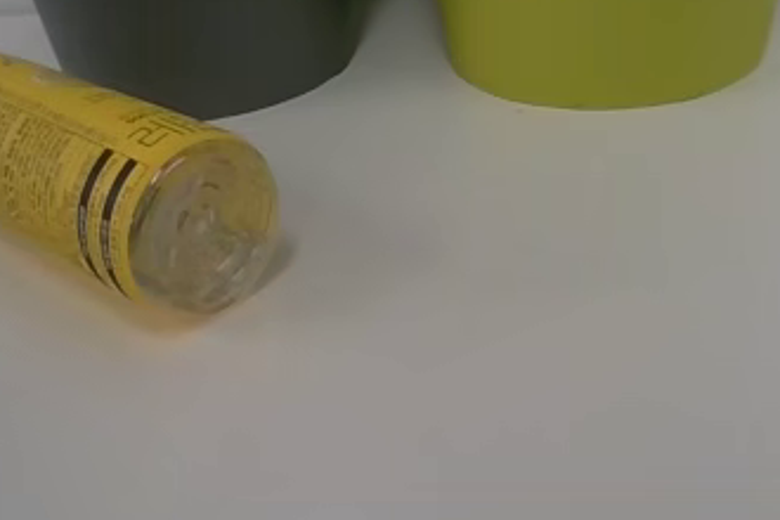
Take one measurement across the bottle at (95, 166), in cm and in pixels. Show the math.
Physical size ≈ 6.0 cm
Opposite edges: (61, 262), (122, 95)
Apparent size = sqrt((122 - 61)^2 + (262 - 95)^2) = 178 px
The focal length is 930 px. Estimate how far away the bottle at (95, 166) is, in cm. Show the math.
Depth = focal length * physical size / apparent size = 930 * 6.0 / 178 = 31.3 cm
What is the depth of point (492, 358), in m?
0.285
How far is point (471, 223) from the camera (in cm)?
35.0
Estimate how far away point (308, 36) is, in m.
0.454
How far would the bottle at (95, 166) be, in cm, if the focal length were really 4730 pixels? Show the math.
Depth = focal length * physical size / apparent size = 4730 * 6.0 / 178 = 159.4 cm
